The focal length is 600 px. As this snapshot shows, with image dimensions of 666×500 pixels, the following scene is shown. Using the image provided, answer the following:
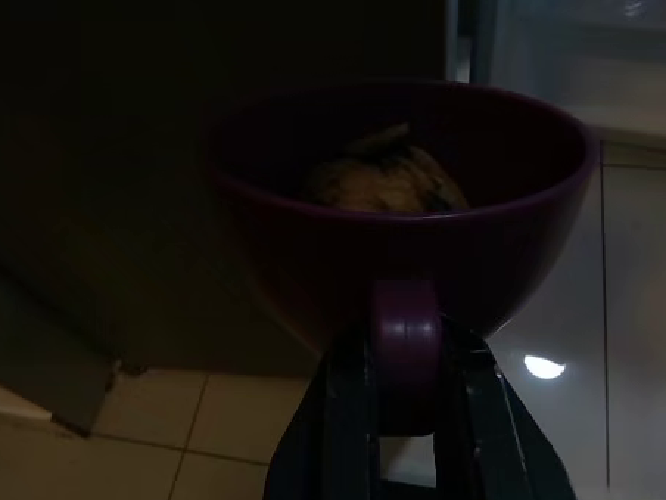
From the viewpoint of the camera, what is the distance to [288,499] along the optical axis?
69mm

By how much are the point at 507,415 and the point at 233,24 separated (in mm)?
296

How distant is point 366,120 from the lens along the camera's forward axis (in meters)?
0.182

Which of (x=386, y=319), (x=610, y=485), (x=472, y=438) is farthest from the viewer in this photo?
(x=610, y=485)

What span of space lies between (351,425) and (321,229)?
0.123 feet

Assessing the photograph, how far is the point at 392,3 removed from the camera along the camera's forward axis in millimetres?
301

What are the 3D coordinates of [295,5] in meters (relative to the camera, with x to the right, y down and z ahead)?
(-0.018, -0.124, 0.309)

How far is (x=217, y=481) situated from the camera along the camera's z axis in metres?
0.823

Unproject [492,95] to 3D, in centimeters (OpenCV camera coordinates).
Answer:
(4.5, -4.4, 16.8)

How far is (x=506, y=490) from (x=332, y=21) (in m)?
0.288

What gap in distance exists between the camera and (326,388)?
0.085m

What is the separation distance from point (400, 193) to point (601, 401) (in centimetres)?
78.1

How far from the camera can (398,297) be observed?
0.329 feet

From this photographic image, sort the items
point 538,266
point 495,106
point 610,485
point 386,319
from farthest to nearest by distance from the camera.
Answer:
point 610,485 → point 495,106 → point 538,266 → point 386,319

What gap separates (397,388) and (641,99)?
93.1 centimetres

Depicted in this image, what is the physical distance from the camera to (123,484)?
0.833 meters

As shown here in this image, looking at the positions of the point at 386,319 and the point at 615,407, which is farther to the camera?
the point at 615,407

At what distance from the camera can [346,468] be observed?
0.070 meters

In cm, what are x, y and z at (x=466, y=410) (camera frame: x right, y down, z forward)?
(1.8, 2.1, 7.7)

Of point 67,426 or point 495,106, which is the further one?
point 67,426

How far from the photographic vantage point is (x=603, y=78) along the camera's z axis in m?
0.860

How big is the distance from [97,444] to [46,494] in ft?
0.304

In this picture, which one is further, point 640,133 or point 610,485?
point 640,133
